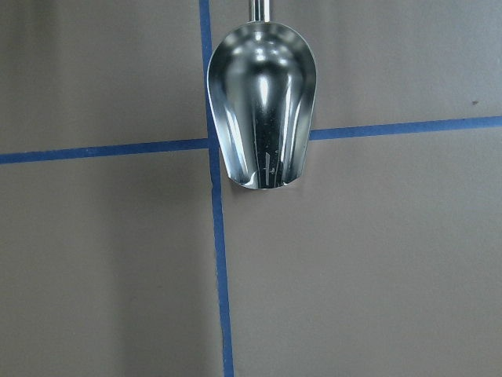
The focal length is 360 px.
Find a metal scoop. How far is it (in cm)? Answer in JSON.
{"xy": [261, 111], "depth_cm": 32.7}
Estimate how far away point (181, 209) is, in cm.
35.9
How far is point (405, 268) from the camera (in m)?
0.354
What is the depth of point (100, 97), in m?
0.361
